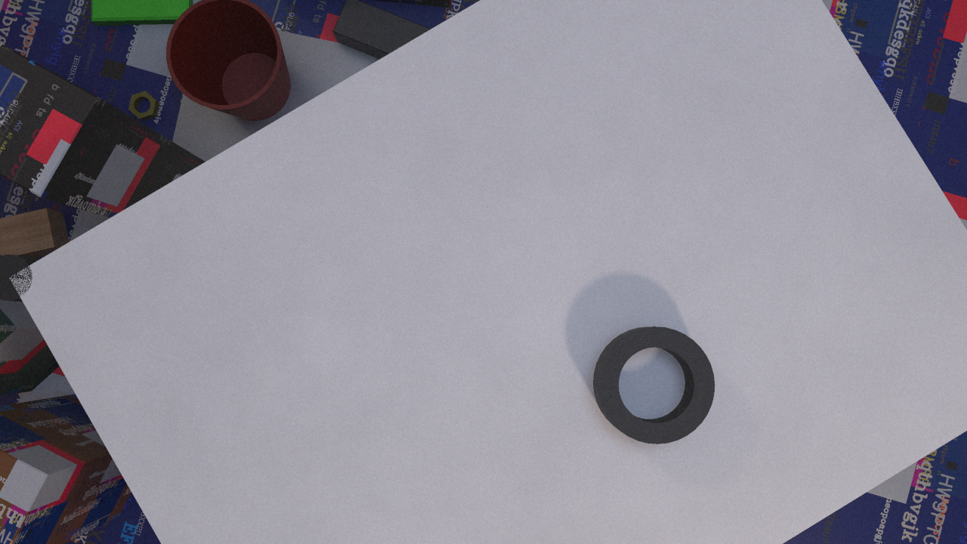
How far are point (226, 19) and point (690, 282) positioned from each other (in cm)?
42.9

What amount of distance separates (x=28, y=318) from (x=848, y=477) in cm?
51.2

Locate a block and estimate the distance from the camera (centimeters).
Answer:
(374, 29), 74.6 centimeters

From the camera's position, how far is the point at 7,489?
22.05 inches

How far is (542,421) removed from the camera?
0.437m

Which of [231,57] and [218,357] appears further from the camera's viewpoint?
[231,57]

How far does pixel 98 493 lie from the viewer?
0.673 m

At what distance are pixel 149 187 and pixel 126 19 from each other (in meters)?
0.233

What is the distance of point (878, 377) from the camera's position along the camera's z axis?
17.23 inches

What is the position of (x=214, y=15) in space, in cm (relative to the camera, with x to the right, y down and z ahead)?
(-19.1, -18.2, 70.1)

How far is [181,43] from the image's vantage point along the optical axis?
694mm

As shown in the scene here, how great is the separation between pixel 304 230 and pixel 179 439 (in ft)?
0.352

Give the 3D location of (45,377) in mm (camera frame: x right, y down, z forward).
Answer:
(-335, 81, 757)

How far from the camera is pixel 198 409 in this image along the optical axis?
17.21 inches

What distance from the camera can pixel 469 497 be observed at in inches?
17.12

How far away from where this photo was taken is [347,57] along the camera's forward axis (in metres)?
0.774

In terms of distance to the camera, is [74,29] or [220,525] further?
[74,29]
